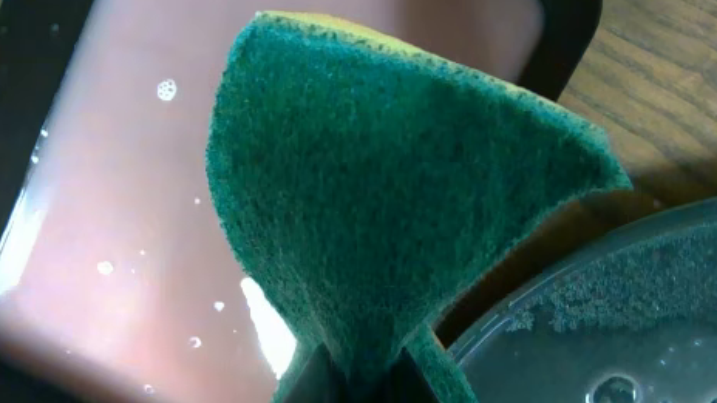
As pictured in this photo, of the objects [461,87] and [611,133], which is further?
[611,133]

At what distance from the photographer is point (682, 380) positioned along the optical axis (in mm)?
223

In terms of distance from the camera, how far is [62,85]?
214 mm

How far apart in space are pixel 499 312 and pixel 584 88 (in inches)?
4.01

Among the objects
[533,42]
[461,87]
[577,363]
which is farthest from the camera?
[577,363]

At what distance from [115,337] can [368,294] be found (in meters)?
0.196

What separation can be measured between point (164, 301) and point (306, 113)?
6.97 inches

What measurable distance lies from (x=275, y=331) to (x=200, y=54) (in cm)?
12.6

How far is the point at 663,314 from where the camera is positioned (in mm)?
218

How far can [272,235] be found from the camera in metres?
0.091

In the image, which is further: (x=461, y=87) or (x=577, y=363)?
(x=577, y=363)

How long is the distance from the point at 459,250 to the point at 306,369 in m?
0.031

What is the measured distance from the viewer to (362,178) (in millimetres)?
83

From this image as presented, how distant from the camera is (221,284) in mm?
228

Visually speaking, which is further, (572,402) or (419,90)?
(572,402)

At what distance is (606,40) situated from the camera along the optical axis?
20.4cm

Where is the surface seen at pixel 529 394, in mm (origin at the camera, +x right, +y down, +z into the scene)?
(78, 88, 228)

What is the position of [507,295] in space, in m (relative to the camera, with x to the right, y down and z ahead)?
(0.065, 0.041, 0.219)

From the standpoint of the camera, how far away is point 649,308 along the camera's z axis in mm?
218

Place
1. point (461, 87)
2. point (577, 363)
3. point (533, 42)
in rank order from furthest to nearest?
1. point (577, 363)
2. point (533, 42)
3. point (461, 87)

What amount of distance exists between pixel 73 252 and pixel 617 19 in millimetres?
257

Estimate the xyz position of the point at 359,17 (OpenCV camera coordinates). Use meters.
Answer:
(0.000, -0.075, 0.204)

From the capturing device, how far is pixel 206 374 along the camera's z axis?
0.773ft
